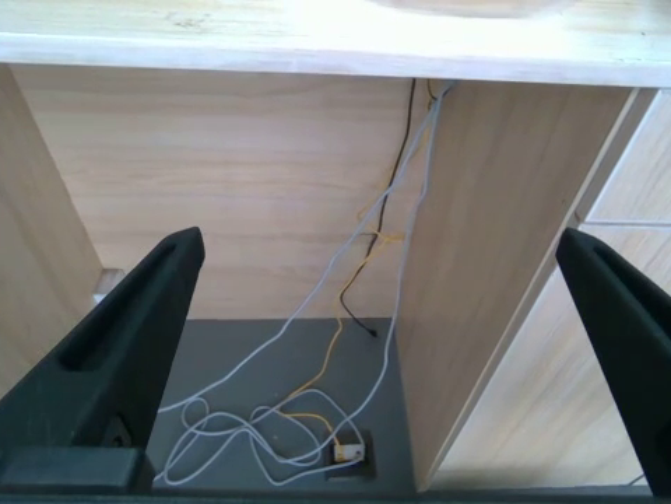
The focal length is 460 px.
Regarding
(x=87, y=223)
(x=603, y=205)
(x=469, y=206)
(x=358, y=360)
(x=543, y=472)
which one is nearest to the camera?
(x=603, y=205)

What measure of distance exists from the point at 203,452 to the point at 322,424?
0.926 feet

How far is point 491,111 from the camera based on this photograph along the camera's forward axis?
0.622m

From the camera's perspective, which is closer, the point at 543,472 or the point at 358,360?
the point at 543,472

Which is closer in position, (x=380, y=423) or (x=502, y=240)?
(x=502, y=240)

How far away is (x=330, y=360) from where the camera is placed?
1253 mm

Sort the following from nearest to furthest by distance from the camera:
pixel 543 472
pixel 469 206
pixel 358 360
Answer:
pixel 469 206 → pixel 543 472 → pixel 358 360

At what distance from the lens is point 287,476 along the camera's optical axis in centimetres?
107.0

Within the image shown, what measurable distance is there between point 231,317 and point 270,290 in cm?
16.7

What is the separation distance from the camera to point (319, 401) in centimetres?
118.2

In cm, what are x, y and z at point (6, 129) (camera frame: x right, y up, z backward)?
(-56.0, 20.9, -83.3)

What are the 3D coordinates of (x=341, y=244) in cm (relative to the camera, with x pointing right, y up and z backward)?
(1.9, 1.7, -113.3)

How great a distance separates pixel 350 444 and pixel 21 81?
0.992 metres

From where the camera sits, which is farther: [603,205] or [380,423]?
[380,423]

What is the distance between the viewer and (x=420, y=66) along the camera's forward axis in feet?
0.970

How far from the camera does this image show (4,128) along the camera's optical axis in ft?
2.719

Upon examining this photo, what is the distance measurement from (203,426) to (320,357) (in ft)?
1.090

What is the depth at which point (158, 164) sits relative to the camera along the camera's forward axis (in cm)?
97.9

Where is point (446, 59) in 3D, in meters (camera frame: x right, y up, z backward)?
(0.070, 0.120, -0.295)

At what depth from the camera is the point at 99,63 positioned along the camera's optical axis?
0.930 ft

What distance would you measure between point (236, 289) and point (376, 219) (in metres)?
0.432

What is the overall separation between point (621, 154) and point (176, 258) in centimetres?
36.4

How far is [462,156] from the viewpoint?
2.408 feet
